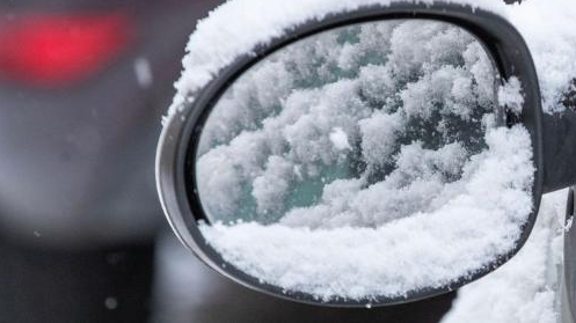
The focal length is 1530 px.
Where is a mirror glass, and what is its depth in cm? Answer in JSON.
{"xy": [365, 162], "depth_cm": 78.1}
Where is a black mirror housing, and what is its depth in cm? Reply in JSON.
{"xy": [504, 58], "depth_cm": 74.1}
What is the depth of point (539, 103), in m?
0.732
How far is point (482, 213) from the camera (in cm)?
76.2
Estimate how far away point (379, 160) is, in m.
0.781
